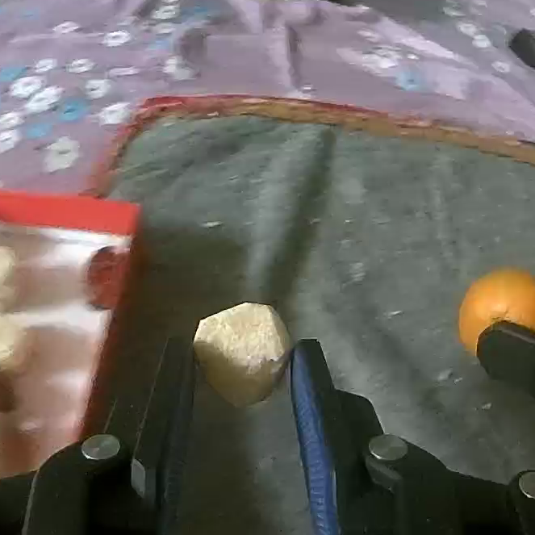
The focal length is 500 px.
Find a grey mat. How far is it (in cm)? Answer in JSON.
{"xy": [407, 211], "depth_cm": 25.4}
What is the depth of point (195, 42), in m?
0.357
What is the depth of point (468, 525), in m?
0.063
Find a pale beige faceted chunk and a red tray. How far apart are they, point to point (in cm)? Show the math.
Pale beige faceted chunk: pixel (244, 356), depth ≈ 11.7 cm
Red tray: pixel (120, 214), depth ≈ 20.8 cm
Gap across the image ≈ 6.5 cm
Depth gap = 20.8 − 11.7 = 9.1 cm
Total distance = √(gap across the image² + depth gap²) = √(6.5² + 9.1²) = 11.2 cm
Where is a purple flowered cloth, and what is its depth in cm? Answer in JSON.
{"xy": [21, 74], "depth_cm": 32.7}
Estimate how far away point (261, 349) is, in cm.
11.7
